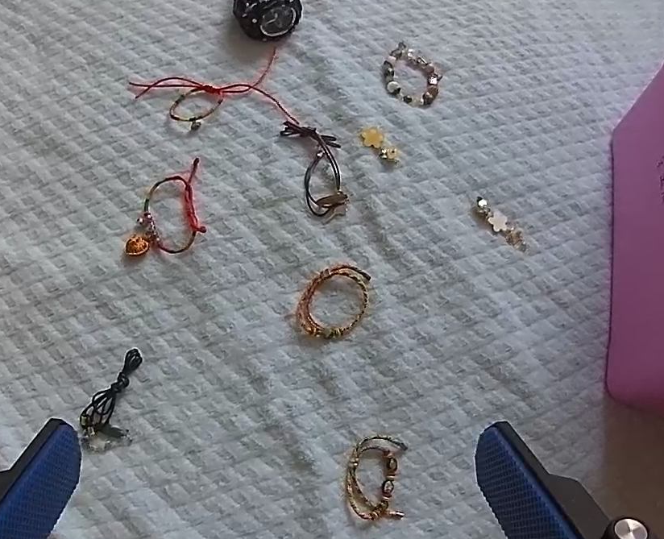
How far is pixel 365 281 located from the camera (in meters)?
0.394

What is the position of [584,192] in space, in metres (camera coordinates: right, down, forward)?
(0.255, -0.077, 0.447)

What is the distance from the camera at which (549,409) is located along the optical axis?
0.378m

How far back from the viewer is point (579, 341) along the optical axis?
1.323 ft

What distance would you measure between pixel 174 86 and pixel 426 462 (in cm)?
39.7

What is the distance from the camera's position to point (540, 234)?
42.9 cm

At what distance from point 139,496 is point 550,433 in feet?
1.100

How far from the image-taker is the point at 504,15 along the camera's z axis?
1.684ft

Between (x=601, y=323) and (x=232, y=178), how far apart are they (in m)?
0.358

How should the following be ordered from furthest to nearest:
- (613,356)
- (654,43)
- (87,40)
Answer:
(654,43), (87,40), (613,356)

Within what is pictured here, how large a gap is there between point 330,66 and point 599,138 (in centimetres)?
30.0

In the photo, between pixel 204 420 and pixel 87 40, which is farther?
pixel 87 40

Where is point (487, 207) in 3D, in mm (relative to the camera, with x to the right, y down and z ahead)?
(139, -55, 425)

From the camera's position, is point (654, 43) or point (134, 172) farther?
point (654, 43)

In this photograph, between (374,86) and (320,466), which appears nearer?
(320,466)

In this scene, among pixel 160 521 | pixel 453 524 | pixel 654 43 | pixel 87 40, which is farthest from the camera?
pixel 654 43

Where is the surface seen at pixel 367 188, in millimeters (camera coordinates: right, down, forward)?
(31, -68, 414)

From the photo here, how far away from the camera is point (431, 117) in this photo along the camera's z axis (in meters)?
0.449

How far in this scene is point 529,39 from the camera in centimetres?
50.3

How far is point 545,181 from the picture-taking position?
1.463 ft

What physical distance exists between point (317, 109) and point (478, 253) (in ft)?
0.631

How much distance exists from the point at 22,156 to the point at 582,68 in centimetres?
61.8

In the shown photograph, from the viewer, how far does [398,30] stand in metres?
0.484
